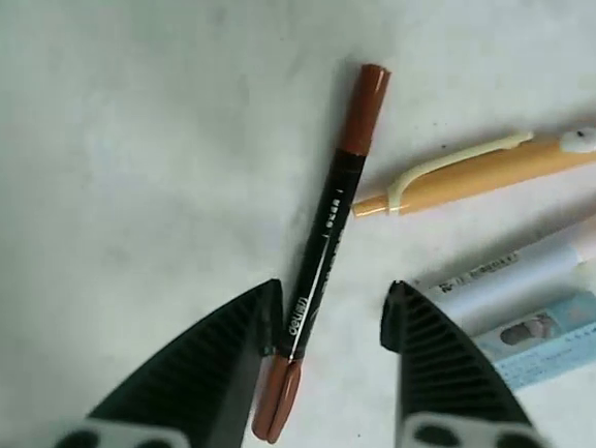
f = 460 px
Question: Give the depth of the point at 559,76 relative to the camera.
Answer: roughly 143 millimetres

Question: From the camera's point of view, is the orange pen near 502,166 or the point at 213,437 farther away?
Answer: the orange pen near 502,166

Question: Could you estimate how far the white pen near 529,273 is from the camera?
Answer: roughly 164 millimetres

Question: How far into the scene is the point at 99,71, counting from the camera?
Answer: roughly 145 millimetres

